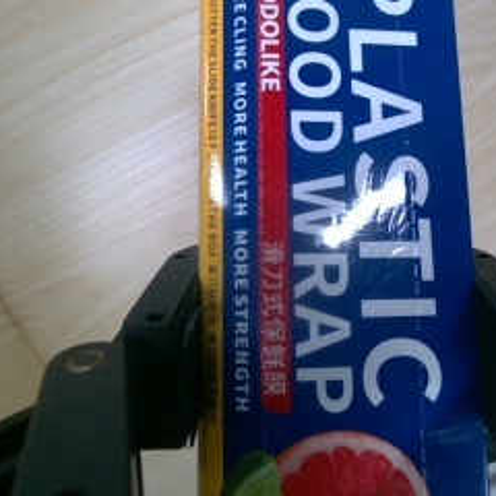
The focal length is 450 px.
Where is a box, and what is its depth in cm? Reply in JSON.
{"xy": [342, 404], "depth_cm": 8.1}
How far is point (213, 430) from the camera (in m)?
0.08
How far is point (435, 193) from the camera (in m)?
0.09
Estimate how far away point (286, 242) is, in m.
0.09
